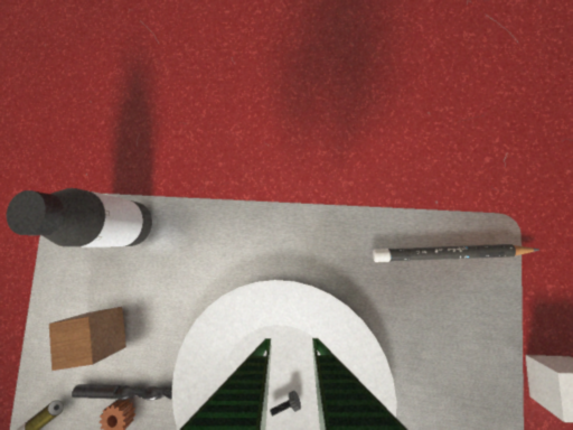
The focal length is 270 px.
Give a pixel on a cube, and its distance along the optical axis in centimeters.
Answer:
[86,338], 23.0 centimeters

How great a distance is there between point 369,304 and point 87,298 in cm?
27.7

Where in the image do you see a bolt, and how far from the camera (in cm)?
(287, 404), 22.7 cm

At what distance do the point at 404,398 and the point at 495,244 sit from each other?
5.79 inches

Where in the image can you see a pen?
(450,252)

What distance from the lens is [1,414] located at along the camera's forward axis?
0.277 m

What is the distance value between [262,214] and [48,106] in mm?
279

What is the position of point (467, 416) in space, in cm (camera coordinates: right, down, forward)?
(14.5, 16.1, 21.9)

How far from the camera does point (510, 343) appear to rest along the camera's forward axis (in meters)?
0.220

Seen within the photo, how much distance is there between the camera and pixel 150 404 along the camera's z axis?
25.6 cm

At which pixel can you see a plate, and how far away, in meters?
(291, 353), 0.240 meters

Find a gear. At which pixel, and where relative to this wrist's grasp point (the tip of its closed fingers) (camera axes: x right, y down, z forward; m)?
(118, 416), offset (-0.154, 0.107, 0.089)

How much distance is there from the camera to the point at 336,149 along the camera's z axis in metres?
0.258

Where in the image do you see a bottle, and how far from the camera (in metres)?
(80, 218), 0.200 metres

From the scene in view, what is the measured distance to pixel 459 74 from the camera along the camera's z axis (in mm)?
249

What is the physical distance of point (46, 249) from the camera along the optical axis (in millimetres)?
290

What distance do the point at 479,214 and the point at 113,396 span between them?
1.198ft

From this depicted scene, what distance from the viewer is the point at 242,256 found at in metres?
0.259

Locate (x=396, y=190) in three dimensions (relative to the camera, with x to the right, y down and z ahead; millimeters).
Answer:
(99, -22, 246)

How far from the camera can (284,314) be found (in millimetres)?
239

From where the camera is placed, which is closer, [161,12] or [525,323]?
[525,323]

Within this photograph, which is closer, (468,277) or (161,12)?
(468,277)
